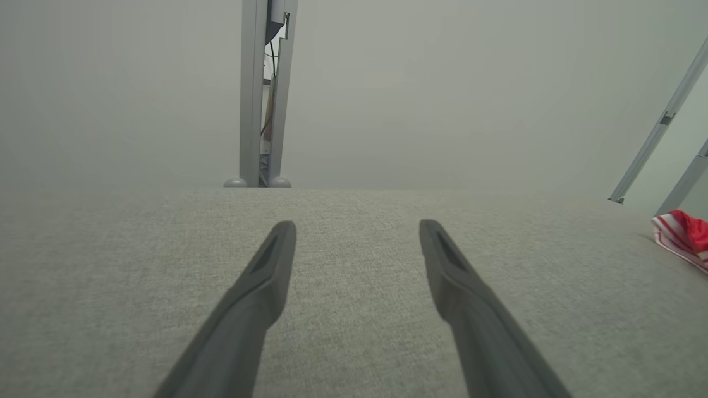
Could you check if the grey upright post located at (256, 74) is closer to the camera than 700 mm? Yes.
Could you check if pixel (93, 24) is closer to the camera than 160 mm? No.
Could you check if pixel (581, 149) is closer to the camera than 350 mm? No.
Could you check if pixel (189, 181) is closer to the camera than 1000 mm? Yes.
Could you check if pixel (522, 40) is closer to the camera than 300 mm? No.
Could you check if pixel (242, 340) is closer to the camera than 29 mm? No.
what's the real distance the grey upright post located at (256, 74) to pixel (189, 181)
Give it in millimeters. Going straight from the grey upright post located at (256, 74) to pixel (189, 181) covers 204 mm.
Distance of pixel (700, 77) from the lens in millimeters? The distance from the camera to pixel (700, 77) is 733 mm.
